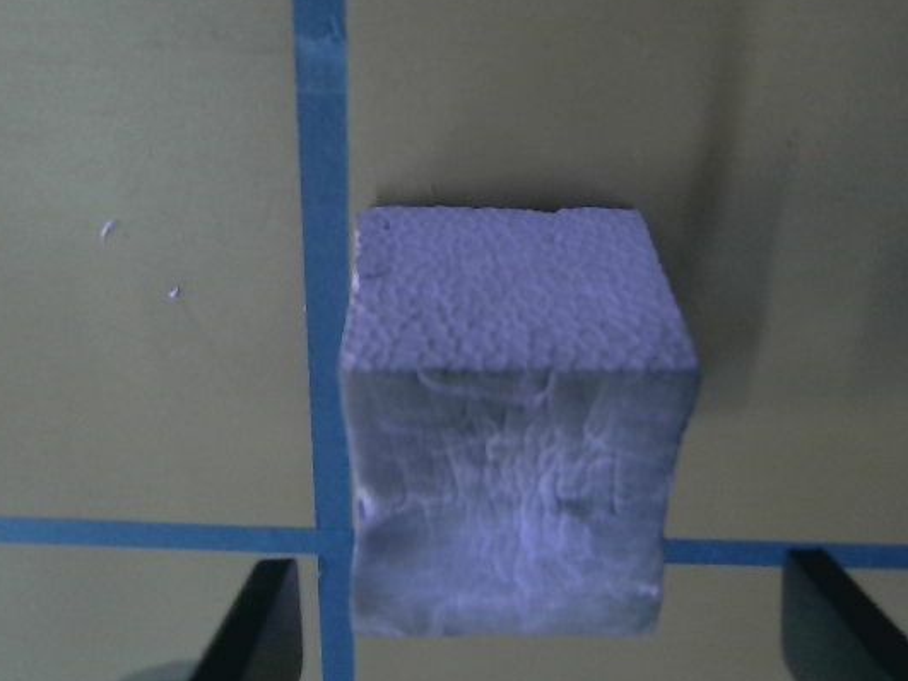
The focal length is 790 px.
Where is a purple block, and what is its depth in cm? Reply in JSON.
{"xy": [513, 423], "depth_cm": 12.8}
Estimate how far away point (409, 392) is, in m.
0.125
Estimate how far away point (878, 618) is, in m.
0.118
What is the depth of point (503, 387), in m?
0.125
